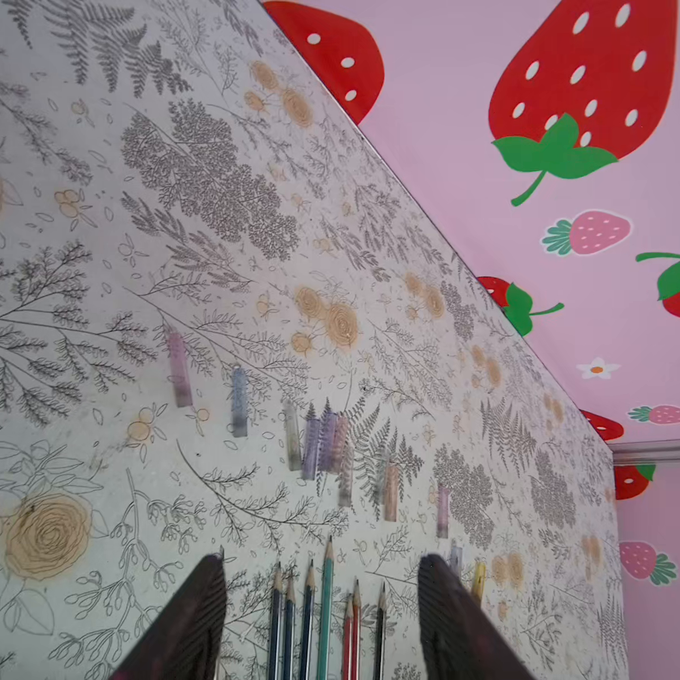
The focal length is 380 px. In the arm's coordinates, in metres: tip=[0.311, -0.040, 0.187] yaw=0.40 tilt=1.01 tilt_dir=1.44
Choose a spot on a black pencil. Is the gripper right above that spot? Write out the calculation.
Black pencil: at (311, 579)
Going straight down, the gripper lands at: (139, 531)
Error right in the picture ≈ 0.124 m
Error up in the picture ≈ -0.035 m
Picture right, in the arm's axes = (cos(yaw), sin(yaw)) = (cos(0.40), sin(0.40)) = (0.921, 0.389)
Picture up, in the arm's axes = (-sin(yaw), cos(yaw)) = (-0.389, 0.921)
Move = error right · picture right + error up · picture up = 0.124 · (0.921, 0.389) + (-0.035) · (-0.389, 0.921) = (0.128, 0.016) m
New position = tip + move = (0.311, -0.040) + (0.128, 0.016) = (0.439, -0.024) m
Length of the move = √(0.128² + 0.016²) = 0.129 m
Lined up (within 0.02 m)? 0.129 ≥ 0.02, so no
